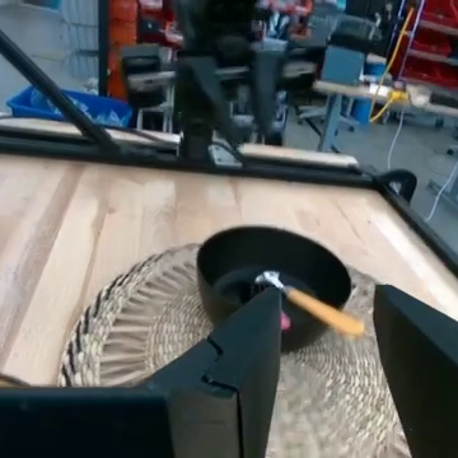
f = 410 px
(1) How far is the bowl at (234, 261) from the end effector fingertips in meters?
Solution: 0.38
